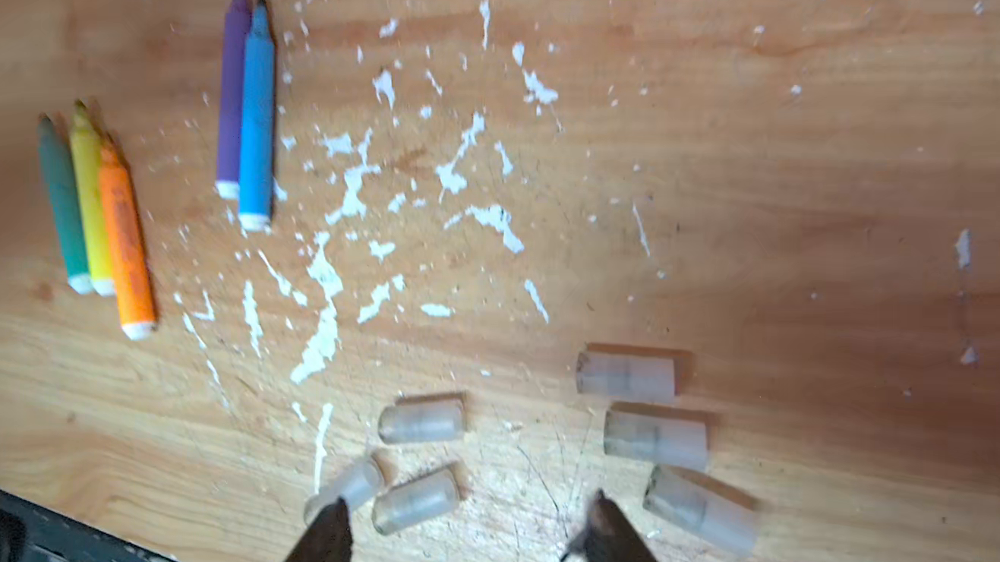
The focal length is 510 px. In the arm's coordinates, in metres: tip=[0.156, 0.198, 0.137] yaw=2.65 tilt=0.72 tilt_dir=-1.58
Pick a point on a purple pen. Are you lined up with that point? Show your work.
Purple pen: at (230, 95)
Where the gripper would land if lowered straight down: (577, 414)
Error right in the picture ~ -0.180 m
Error up in the picture ~ 0.151 m
Picture right, in the arm's axes = (cos(yaw), sin(yaw)) = (cos(2.65), sin(2.65)) = (-0.882, 0.472)
Picture up, in the arm's axes = (-sin(yaw), cos(yaw)) = (-0.472, -0.882)
Move = error right * picture right + error up * picture up = -0.180 * (-0.882, 0.472) + 0.151 * (-0.472, -0.882) = (0.087, -0.218) m
Goal = tip + move = (0.156, 0.198) + (0.087, -0.218) = (0.243, -0.020) m
Distance to move = sqrt(0.087**2 + (-0.218)**2) = 0.235 m
Lined up (within 0.02 m)? 0.235 >= 0.02, so no
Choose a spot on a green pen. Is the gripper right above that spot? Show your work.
Green pen: at (63, 205)
Where the gripper would land if lowered straight down: (577, 414)
Error right in the picture ~ -0.304 m
Error up in the picture ~ 0.102 m
Picture right, in the arm's axes = (cos(yaw), sin(yaw)) = (cos(2.65), sin(2.65)) = (-0.882, 0.472)
Picture up, in the arm's axes = (-sin(yaw), cos(yaw)) = (-0.472, -0.882)
Move = error right * picture right + error up * picture up = -0.304 * (-0.882, 0.472) + 0.102 * (-0.472, -0.882) = (0.220, -0.233) m
Goal = tip + move = (0.156, 0.198) + (0.220, -0.233) = (0.376, -0.035) m
Distance to move = sqrt(0.220**2 + (-0.233)**2) = 0.320 m
Lined up (within 0.02 m)? 0.320 >= 0.02, so no
